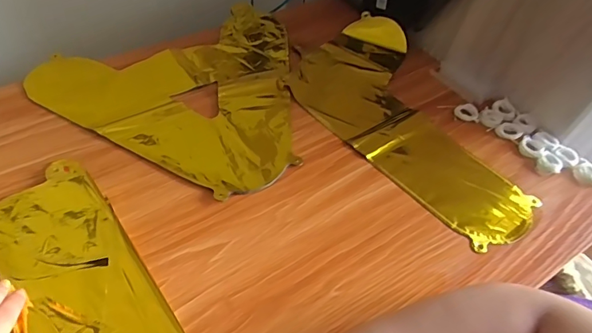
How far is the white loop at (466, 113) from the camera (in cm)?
59.3
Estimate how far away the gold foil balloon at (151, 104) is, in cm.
61.6
